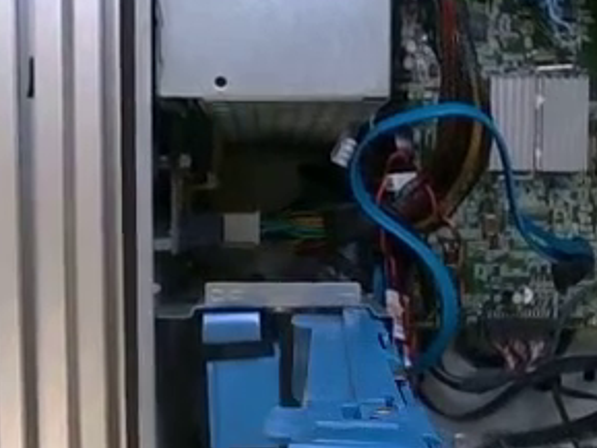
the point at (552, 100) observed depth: 36.6cm
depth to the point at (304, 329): 21.8cm
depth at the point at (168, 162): 24.4cm
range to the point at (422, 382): 38.1cm
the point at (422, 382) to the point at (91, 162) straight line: 18.6cm
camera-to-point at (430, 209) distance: 31.5cm
